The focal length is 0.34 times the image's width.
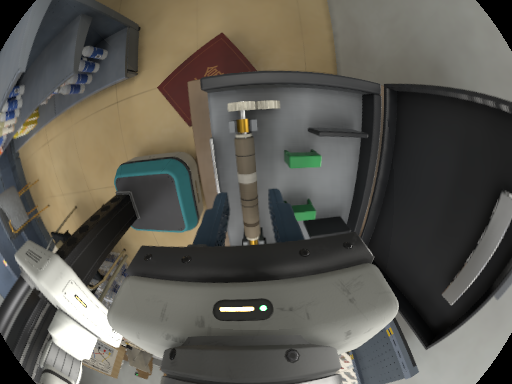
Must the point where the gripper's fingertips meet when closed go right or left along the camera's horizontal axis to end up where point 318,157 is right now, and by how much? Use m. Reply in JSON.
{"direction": "right", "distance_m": 0.065}

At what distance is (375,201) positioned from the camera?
0.587 ft

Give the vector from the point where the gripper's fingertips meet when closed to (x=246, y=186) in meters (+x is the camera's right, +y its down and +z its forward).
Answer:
(-0.002, -0.013, 0.002)

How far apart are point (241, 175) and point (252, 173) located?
10mm

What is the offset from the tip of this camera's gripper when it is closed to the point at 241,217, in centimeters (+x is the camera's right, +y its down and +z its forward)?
(-1.1, 2.4, 5.2)

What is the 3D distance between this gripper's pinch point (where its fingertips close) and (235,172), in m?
0.04

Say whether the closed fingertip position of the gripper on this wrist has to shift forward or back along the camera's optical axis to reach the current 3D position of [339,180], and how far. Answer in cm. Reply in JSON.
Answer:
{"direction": "forward", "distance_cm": 3.4}

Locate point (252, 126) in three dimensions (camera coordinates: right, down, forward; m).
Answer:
(-0.003, -0.056, 0.143)

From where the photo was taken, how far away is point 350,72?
66.6 cm

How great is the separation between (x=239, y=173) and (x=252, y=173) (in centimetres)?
1.2

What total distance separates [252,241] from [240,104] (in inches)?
5.78

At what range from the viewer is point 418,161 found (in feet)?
0.40

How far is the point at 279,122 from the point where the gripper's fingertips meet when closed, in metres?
0.08

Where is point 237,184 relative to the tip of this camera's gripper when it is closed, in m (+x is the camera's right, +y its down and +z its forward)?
(-0.014, -0.016, 0.032)

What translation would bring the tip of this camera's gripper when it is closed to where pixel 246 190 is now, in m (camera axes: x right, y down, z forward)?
(-0.002, -0.009, 0.004)

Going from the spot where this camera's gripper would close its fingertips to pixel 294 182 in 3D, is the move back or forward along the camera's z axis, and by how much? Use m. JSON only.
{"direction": "forward", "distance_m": 0.033}

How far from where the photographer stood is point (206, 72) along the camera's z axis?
0.69 metres

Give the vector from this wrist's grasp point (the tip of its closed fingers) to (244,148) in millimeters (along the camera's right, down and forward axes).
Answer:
(-3, -45, -14)

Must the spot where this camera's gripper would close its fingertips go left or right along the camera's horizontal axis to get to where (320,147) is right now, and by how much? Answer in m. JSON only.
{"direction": "right", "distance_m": 0.077}

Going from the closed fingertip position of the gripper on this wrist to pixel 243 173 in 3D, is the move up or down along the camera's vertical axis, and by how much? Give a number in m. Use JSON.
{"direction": "up", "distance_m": 0.024}
